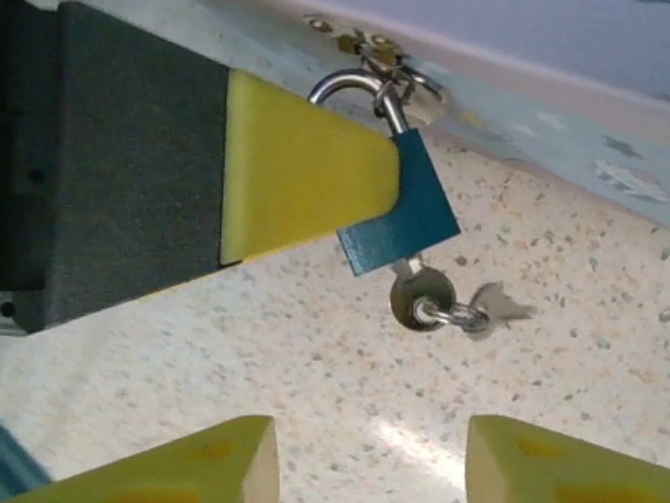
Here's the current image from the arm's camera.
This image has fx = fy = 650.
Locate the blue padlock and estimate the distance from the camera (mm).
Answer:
(x=406, y=230), 131 mm
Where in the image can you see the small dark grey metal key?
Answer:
(x=429, y=297)
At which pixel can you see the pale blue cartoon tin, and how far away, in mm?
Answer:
(x=624, y=2), 85 mm
